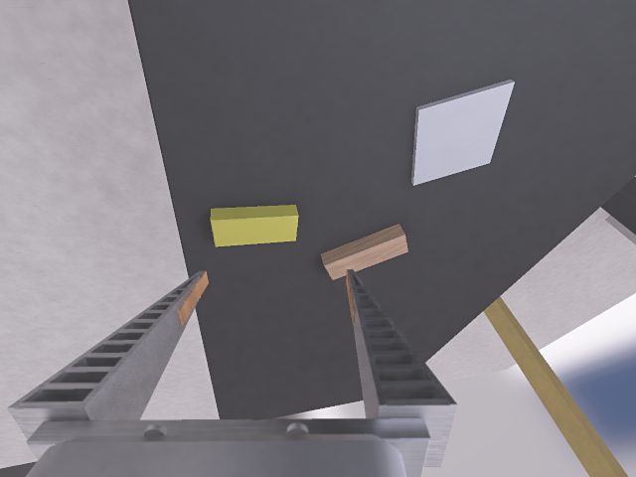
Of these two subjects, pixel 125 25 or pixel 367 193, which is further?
pixel 125 25

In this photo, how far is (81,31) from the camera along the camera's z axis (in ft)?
2.60

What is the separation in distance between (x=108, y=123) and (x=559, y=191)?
1218 mm

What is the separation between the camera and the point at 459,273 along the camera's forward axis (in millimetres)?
606

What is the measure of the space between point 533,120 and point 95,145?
1.22m

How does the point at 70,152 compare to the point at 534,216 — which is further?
the point at 70,152

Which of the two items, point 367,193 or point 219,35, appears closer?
point 219,35

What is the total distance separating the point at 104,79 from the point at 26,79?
201 millimetres

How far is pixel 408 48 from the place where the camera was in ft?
0.87

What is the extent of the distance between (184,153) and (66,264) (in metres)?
1.51

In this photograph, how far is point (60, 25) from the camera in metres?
0.78

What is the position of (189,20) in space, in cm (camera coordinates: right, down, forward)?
(-9.5, -16.1, 22.0)

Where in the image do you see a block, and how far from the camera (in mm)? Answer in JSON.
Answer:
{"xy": [253, 225], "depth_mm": 353}

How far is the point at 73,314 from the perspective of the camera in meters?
1.65

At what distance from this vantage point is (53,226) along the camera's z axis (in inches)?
47.66

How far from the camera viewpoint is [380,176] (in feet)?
1.21

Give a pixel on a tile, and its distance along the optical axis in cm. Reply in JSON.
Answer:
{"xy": [458, 131], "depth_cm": 33.7}

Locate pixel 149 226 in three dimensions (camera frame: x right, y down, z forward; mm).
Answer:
(-744, -55, 1314)

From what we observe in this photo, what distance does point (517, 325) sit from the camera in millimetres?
2309
